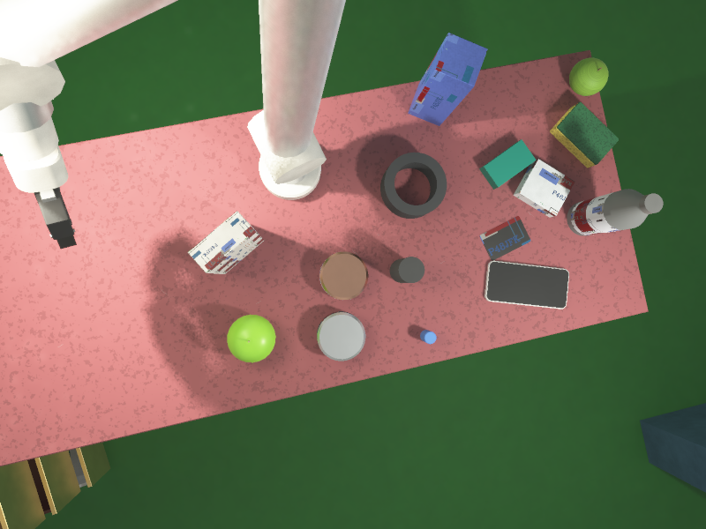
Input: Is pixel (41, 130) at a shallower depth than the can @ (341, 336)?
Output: Yes.
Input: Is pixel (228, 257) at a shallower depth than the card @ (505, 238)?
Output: Yes.
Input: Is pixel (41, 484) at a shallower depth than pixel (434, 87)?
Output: No.
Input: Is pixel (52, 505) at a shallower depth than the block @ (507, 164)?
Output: No.
